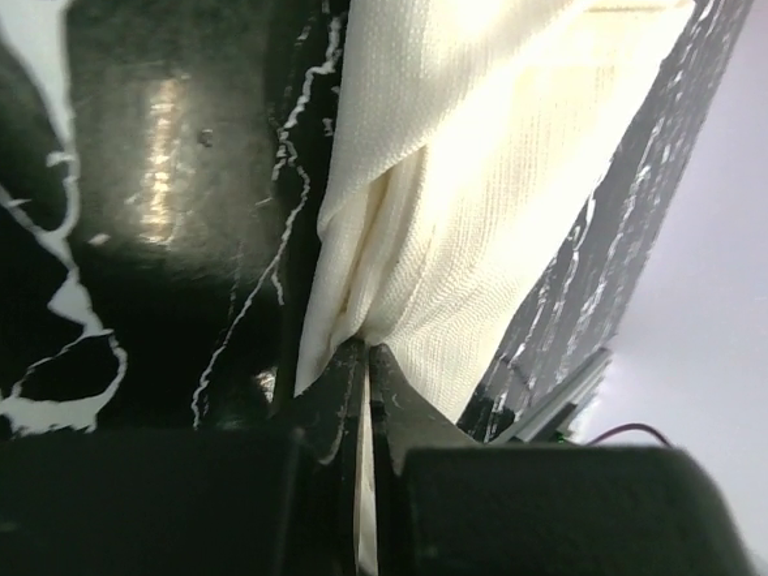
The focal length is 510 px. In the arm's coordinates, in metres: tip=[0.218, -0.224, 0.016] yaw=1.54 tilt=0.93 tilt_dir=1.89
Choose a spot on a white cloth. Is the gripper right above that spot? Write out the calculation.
White cloth: at (497, 84)
Spot straight below the gripper: (341, 338)
Error right in the picture ≈ 0.040 m
Error up in the picture ≈ 0.071 m
Picture right, in the arm's axes = (cos(yaw), sin(yaw)) = (cos(1.54), sin(1.54)) = (0.031, 1.000)
Picture up, in the arm's axes = (-sin(yaw), cos(yaw)) = (-1.000, 0.031)
Move = error right × picture right + error up × picture up = 0.040 × (0.031, 1.000) + 0.071 × (-1.000, 0.031) = (-0.070, 0.042) m
Goal = tip + move = (0.218, -0.224) + (-0.070, 0.042) = (0.148, -0.182) m
Distance to move = √((-0.070)² + 0.042²) = 0.082 m
Lined up (within 0.02 m)? 0.082 ≥ 0.02, so no
